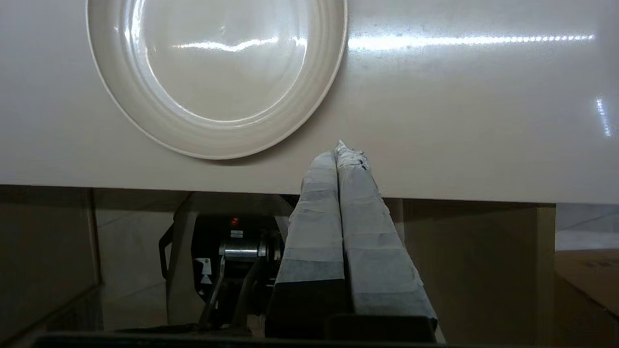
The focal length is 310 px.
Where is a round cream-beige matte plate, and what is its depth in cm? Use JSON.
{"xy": [218, 68], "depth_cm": 25.4}
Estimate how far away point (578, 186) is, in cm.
24.0
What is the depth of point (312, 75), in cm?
24.1
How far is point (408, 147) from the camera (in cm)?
25.0
